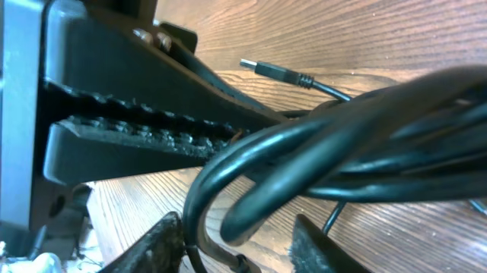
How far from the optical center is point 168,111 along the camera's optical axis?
2.77 inches

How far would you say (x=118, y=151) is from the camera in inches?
2.80

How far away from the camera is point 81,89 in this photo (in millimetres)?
61

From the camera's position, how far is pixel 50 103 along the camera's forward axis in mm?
64

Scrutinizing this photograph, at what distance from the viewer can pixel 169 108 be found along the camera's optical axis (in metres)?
0.070

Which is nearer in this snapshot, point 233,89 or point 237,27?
point 233,89

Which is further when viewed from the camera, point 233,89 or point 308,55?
point 308,55

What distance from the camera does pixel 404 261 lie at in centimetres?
15.5

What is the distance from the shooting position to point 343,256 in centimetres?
6.2

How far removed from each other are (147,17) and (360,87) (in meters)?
0.180

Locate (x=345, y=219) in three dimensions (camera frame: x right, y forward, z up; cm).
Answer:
(8.0, 18.8, -6.5)

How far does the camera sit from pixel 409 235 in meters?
0.157

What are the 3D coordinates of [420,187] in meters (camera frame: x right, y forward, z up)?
(0.053, 0.072, -0.016)

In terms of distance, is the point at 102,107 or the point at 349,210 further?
the point at 349,210

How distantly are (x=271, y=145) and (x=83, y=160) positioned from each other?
0.053 metres

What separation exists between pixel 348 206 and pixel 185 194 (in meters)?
0.238
